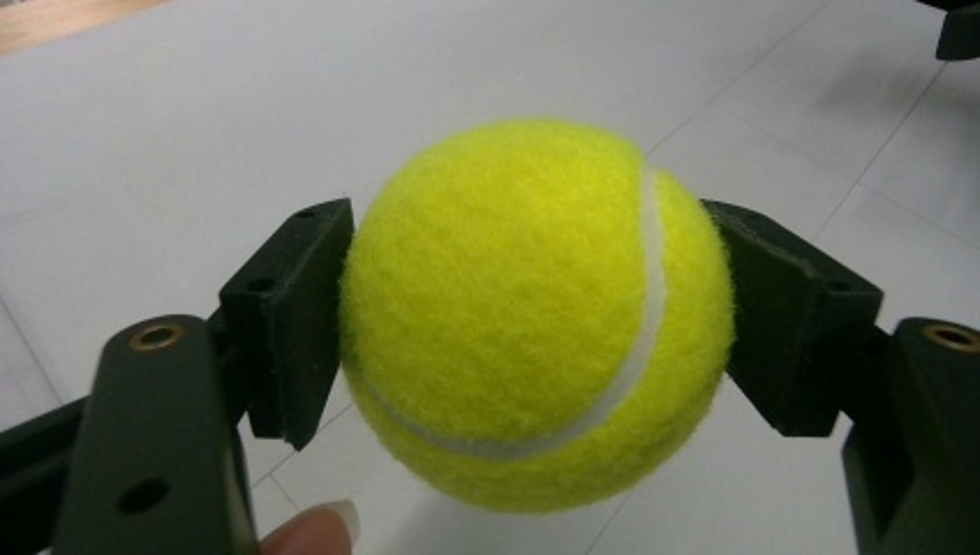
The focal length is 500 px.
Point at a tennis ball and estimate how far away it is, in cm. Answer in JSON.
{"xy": [535, 285], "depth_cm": 7.1}
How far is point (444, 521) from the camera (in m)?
0.161
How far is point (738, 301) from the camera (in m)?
0.095
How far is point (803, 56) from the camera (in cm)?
34.8
